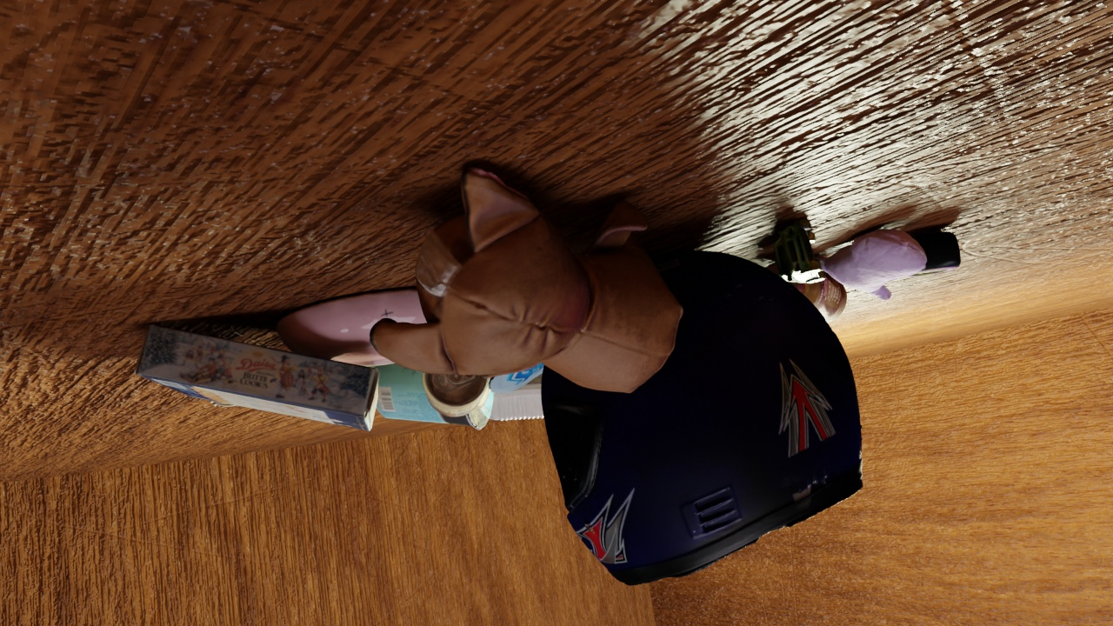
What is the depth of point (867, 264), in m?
0.711
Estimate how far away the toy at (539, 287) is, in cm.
48.8
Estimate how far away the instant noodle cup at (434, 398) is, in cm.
93.6
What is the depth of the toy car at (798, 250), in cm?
65.2
